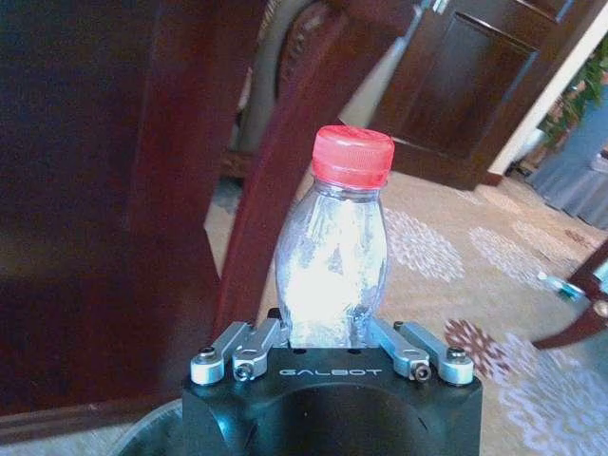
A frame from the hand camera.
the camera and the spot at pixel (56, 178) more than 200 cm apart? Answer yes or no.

no

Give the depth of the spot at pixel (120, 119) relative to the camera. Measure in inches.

The depth is 26.6 in.

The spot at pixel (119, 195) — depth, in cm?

Approximately 79.7 cm.

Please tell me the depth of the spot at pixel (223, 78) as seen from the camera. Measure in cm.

71.1 cm.

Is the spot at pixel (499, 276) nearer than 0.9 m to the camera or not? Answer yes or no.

no

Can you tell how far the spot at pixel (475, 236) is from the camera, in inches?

It's 67.4 in away.

